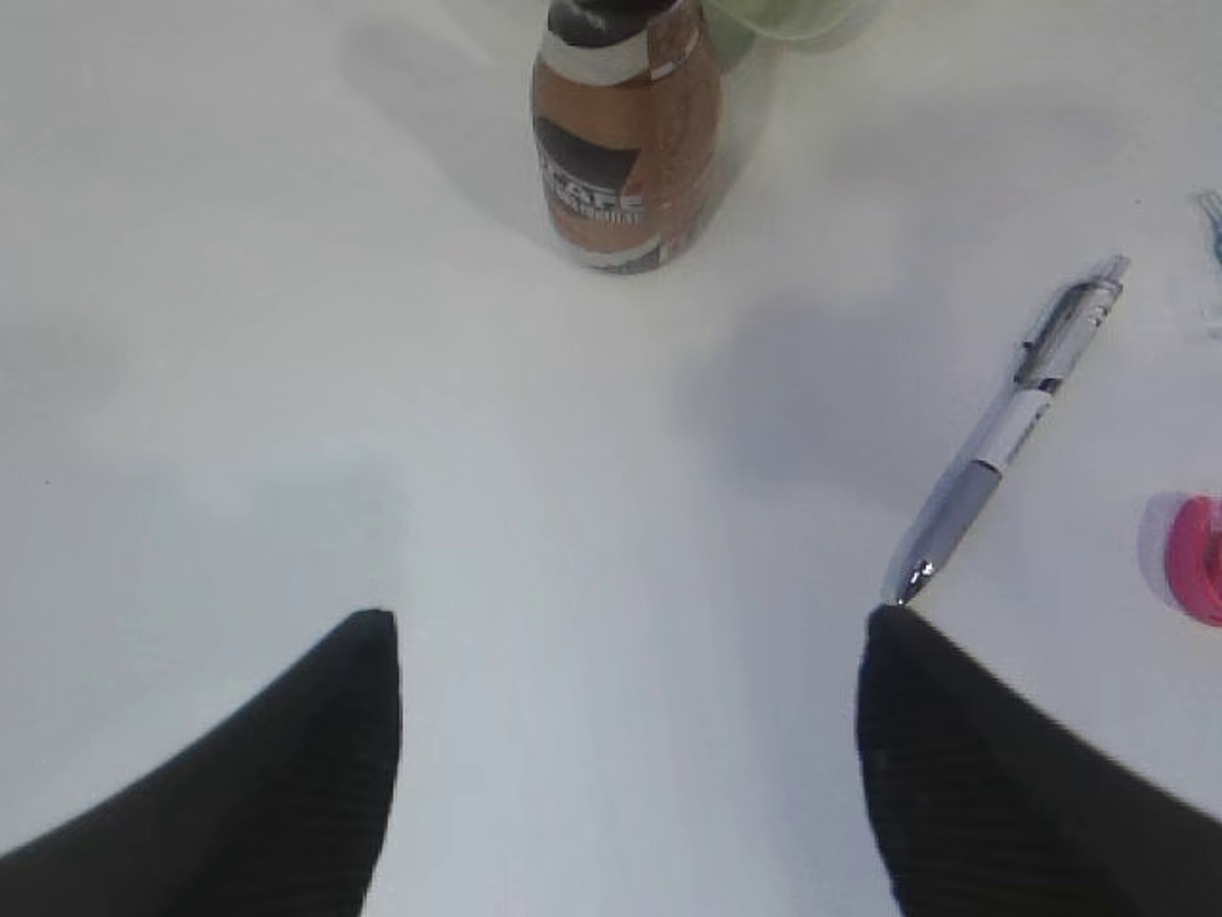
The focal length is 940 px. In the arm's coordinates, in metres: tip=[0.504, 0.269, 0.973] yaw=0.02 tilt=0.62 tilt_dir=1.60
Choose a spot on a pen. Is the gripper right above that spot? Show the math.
Pen: at (1062, 335)
Spot straight below the gripper: (624, 669)
Error right in the image ≈ 0.152 m
Error up in the image ≈ 0.115 m
Image right, in the arm's axes = (cos(yaw), sin(yaw)) = (cos(0.02), sin(0.02)) = (1.000, 0.020)
Image up, in the arm's axes = (-sin(yaw), cos(yaw)) = (-0.020, 1.000)
Move = error right × image right + error up × image up = 0.152 × (1.000, 0.020) + 0.115 × (-0.020, 1.000) = (0.150, 0.118) m
Target = tip + move = (0.504, 0.269) + (0.150, 0.118) = (0.654, 0.387) m
Length of the move = √(0.150² + 0.118²) = 0.191 m
Lined up (within 0.02 m)? 0.191 ≥ 0.02, so no
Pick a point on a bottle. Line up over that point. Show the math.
Bottle: at (625, 94)
Spot straight below the gripper: (624, 669)
Error right in the image ≈ 0.000 m
Error up in the image ≈ 0.147 m
Image right, in the arm's axes = (cos(yaw), sin(yaw)) = (cos(0.02), sin(0.02)) = (1.000, 0.020)
Image up, in the arm's axes = (-sin(yaw), cos(yaw)) = (-0.020, 1.000)
Move = error right × image right + error up × image up = 0.000 × (1.000, 0.020) + 0.147 × (-0.020, 1.000) = (-0.003, 0.147) m
Target = tip + move = (0.504, 0.269) + (-0.003, 0.147) = (0.501, 0.416) m
Length of the move = √((-0.003)² + 0.147²) = 0.147 m
Lined up before moving (within 0.02 m)? 0.147 ≥ 0.02, so no
